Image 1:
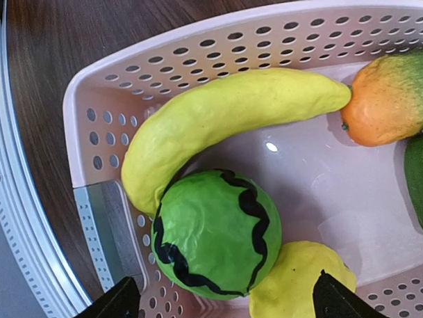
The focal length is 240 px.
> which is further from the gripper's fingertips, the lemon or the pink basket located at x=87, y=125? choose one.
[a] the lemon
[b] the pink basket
[b] the pink basket
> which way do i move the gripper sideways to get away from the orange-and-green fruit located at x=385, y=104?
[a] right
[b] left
[b] left
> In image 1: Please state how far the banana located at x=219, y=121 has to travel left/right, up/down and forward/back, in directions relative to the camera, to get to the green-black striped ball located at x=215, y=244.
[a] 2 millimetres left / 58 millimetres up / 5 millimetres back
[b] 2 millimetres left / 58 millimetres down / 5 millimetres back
[b] 2 millimetres left / 58 millimetres down / 5 millimetres back
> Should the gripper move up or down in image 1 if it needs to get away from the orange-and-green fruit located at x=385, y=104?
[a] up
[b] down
[b] down
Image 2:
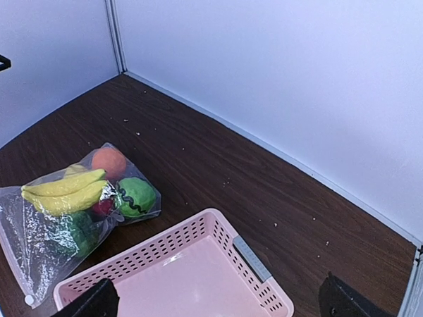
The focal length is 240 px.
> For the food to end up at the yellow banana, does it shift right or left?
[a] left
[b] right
[a] left
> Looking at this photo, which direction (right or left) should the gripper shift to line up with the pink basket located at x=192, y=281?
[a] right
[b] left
[b] left
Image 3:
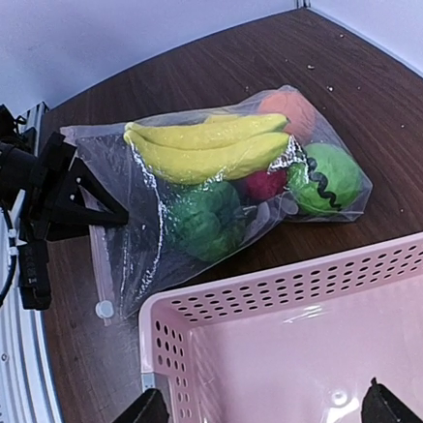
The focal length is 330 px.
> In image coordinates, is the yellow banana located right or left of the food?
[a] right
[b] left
[b] left
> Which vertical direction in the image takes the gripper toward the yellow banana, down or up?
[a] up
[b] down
[a] up
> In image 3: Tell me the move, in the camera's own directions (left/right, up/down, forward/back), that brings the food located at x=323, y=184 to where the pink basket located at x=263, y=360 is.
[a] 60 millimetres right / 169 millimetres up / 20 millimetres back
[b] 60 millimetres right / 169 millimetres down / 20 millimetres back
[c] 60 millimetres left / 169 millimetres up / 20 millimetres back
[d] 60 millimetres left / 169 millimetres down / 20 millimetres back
[d] 60 millimetres left / 169 millimetres down / 20 millimetres back
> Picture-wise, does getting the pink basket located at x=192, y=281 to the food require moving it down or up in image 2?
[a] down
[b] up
[b] up
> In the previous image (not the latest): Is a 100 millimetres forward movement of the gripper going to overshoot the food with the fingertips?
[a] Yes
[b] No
[b] No
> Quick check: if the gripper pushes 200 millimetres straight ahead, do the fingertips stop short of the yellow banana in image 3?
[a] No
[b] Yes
[b] Yes
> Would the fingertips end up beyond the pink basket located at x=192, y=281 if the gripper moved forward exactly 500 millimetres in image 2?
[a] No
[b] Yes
[b] Yes
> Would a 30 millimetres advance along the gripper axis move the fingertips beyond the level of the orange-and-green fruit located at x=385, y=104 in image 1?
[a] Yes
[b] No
[b] No
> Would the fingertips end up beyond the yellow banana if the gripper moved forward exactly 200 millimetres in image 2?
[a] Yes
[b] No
[b] No
